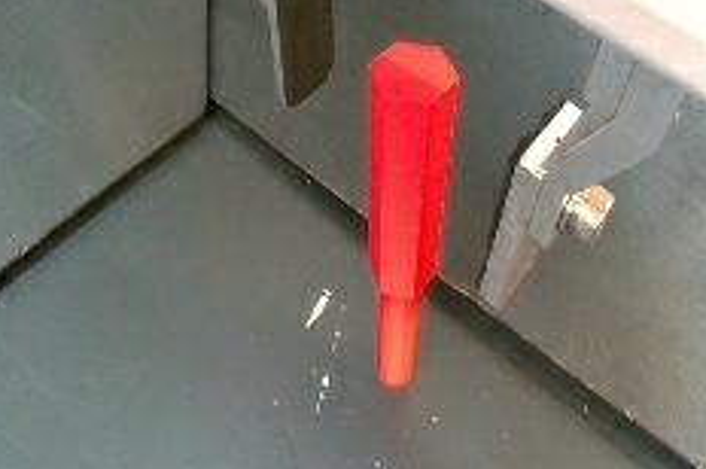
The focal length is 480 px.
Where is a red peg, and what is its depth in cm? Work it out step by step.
Location: (406, 211)
Opposite edges: (366, 214), (442, 214)
Size in pixels = 442 - 366 = 76 px
True size: about 2.2 cm
Depth = focal length * true size / size in pixels = 480 * 2.2 / 76 = 13.9 cm
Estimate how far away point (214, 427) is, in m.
0.179
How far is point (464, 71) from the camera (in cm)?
20.3
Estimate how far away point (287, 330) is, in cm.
20.2
